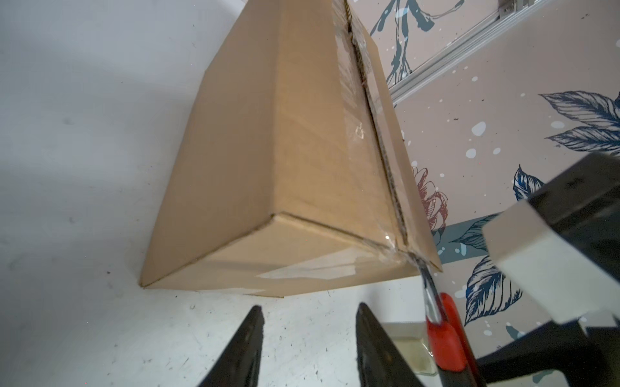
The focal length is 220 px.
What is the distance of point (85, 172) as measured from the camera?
0.516 feet

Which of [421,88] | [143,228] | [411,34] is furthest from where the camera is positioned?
[421,88]

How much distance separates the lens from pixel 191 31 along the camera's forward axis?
0.280m

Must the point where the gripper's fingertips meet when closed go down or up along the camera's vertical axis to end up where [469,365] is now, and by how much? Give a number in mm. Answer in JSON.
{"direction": "down", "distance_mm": 25}

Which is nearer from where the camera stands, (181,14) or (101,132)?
(101,132)

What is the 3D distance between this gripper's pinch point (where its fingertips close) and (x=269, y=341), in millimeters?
150

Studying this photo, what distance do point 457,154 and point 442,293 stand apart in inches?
23.49

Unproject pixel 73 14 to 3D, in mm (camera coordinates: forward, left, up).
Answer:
(188, 203, 141)

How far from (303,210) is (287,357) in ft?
0.703

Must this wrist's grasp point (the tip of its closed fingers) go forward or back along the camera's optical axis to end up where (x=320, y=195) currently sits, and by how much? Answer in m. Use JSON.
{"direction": "back", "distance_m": 0.018}

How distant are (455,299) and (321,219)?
0.670 metres

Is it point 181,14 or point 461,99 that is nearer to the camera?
point 181,14

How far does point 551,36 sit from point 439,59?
0.225 metres

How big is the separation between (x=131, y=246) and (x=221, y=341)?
10.1 cm

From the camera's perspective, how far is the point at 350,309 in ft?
1.024

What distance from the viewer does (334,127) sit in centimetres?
9.8

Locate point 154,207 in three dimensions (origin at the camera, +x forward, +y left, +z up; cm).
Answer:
(18.1, 12.8, -1.4)

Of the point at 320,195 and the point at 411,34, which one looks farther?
the point at 411,34

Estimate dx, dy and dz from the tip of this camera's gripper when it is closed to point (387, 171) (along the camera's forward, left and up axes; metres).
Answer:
(0.022, -0.043, 0.059)

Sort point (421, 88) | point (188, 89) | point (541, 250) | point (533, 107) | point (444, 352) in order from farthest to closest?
point (421, 88) → point (533, 107) → point (188, 89) → point (444, 352) → point (541, 250)

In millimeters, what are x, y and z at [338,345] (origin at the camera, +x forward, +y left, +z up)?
(271, -37, -182)

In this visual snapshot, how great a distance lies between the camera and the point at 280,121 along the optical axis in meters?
0.078

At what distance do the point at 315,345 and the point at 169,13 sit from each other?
407 mm

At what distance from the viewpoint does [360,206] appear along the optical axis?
8.9 centimetres

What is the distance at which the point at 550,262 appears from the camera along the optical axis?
6.9 centimetres

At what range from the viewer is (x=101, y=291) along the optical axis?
0.142m

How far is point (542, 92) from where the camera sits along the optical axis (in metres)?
0.491
